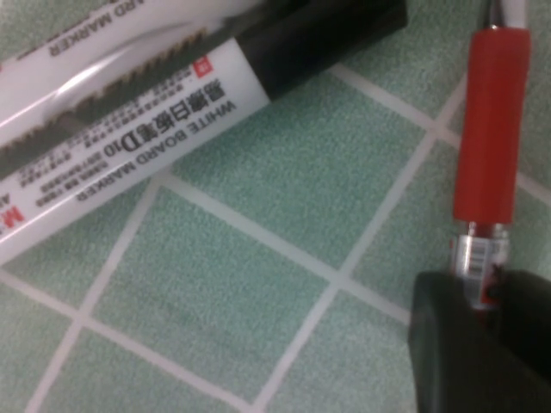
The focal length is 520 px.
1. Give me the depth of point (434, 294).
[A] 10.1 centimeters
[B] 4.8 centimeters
A
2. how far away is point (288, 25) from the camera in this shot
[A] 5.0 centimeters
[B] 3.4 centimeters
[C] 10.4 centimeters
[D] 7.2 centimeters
C
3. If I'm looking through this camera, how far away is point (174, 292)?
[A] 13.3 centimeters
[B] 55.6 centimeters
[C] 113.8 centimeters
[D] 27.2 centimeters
A
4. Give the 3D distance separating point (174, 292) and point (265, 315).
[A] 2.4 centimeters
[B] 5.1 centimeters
A
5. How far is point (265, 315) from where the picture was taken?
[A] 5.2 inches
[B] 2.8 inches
A
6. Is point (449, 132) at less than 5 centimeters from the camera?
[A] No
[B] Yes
A
